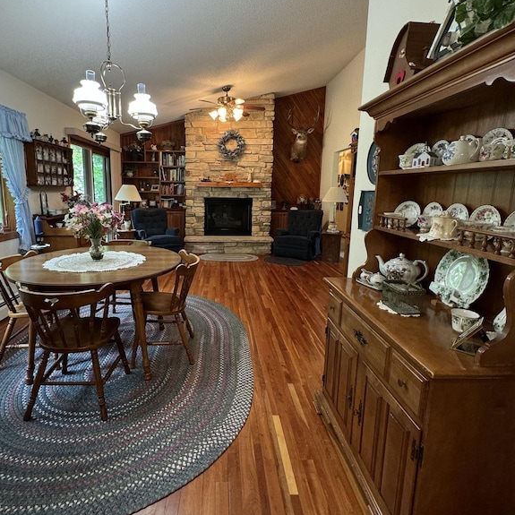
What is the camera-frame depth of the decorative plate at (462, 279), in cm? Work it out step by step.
Edge pixels: (470, 254), (449, 307)
Real size across the line of sight ≈ 23.2 cm
Apparent size = √((470 - 449)² + (307 - 254)²) = 57 px
Focal length ≈ 310 px
Depth = focal length · real size / apparent size = 310 · 23.2 / 57 = 126.2 cm
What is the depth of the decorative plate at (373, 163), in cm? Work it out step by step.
Edge pixels: (374, 142), (370, 182)
Real size across the line of sight ≈ 26.7 cm
Apparent size = √((374 - 370)² + (182 - 142)²) = 40 px
Depth = focal length · real size / apparent size = 310 · 26.7 / 40 = 206.9 cm
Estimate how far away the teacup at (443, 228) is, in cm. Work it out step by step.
Edge pixels: (430, 228), (457, 228)
Real size across the line of sight ≈ 10.1 cm
Apparent size = 457 - 430 = 27 px
Depth = focal length · real size / apparent size = 310 · 10.1 / 27 = 116.0 cm
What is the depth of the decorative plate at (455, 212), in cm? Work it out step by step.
Edge pixels: (445, 212), (469, 212)
Real size across the line of sight ≈ 10.2 cm
Apparent size = 469 - 445 = 24 px
Depth = focal length · real size / apparent size = 310 · 10.2 / 24 = 131.8 cm
